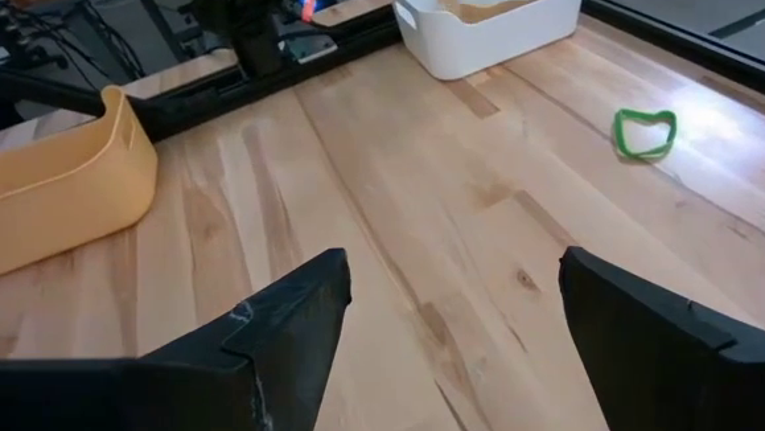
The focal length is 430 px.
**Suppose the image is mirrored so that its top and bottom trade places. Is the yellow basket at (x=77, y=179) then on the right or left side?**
left

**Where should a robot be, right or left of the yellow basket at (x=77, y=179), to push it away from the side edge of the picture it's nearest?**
left

